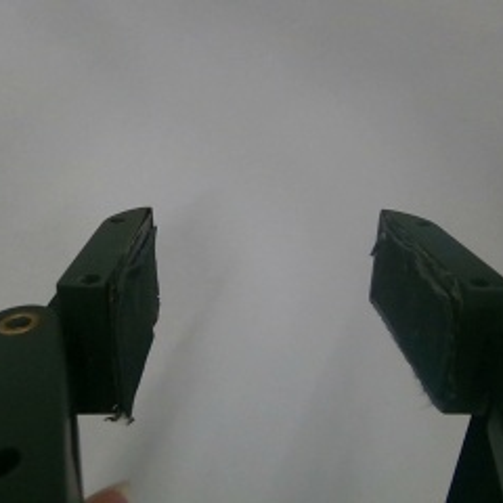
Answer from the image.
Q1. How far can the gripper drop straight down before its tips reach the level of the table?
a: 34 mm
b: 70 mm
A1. b

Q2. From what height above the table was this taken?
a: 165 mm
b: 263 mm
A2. a

